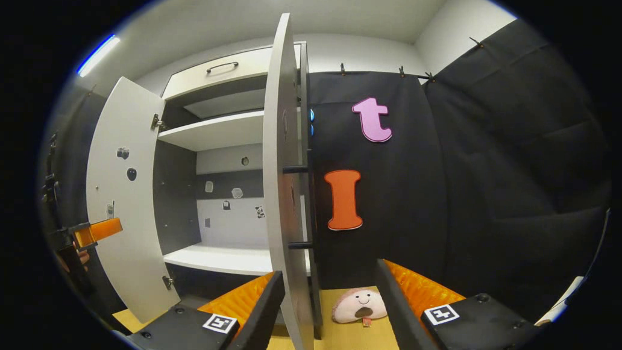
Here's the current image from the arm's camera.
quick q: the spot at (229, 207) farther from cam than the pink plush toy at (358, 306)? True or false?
true
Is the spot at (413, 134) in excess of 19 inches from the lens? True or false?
true
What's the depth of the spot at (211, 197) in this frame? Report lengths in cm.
77.8
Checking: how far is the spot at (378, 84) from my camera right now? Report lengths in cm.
97.7
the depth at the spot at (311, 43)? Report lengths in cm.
151.3
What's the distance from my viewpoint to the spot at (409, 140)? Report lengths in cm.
90.1
